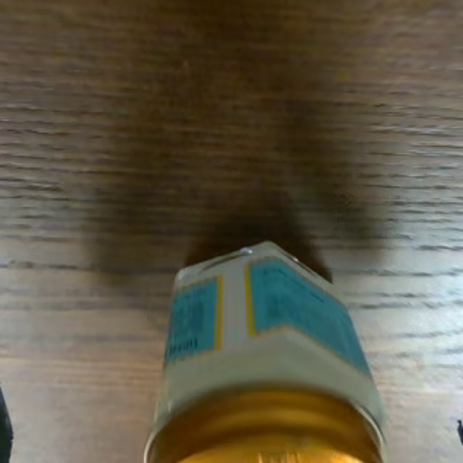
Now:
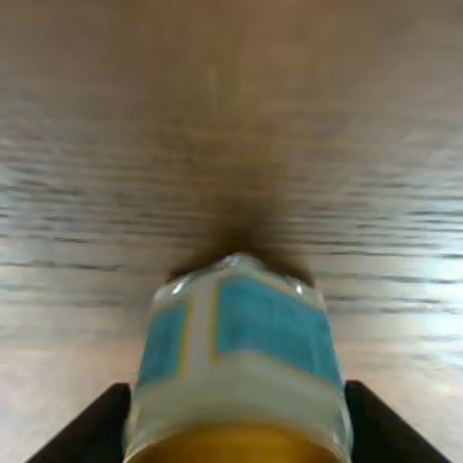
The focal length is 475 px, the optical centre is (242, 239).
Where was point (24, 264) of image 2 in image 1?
[1, 265]
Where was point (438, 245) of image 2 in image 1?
[418, 236]
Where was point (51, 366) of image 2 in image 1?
[30, 375]
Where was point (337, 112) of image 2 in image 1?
[313, 103]
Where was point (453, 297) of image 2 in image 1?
[435, 291]
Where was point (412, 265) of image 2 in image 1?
[393, 258]
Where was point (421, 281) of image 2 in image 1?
[403, 275]
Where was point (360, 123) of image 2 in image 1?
[336, 113]
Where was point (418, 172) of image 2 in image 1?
[395, 162]
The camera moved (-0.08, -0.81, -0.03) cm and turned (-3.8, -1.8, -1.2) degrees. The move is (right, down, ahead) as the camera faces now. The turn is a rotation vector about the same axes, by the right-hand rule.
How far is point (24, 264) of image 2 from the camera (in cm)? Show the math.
Match in image 1: (1, 265)
Lens distortion: small
With the camera's turn undone = (1, 265) rotated by (3.8, 1.8, 1.2) degrees = (20, 229)
Shift in y = 229 - 264 = -35 px
Pixels from centre = 229 - 239 = -10 px
Depth = (focal length * move down - pixels from centre * move ahead) / shift = (475 * (-0.81) - (-10) * (-0.03)) / (-35) = (-384.75 - 0.3) / (-35) = -385.05 / (-35) = 11.0 cm
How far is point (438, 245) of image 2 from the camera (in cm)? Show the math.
Match in image 1: (418, 236)
Lens distortion: small
With the camera's turn undone = (418, 236) rotated by (3.8, 1.8, 1.2) degrees = (436, 208)
Shift in y = 208 - 245 = -37 px
Pixels from centre = 208 - 239 = -31 px
Depth = (focal length * move down - pixels from centre * move ahead) / shift = (475 * (-0.81) - (-31) * (-0.03)) / (-37) = (-384.75 - 0.93) / (-37) = -385.68 / (-37) = 10.4 cm
